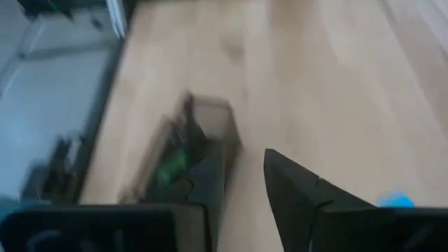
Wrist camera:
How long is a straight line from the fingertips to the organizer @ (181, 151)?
roughly 20.5 cm
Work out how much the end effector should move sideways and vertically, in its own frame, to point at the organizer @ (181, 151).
left 6.8 cm; down 8.2 cm
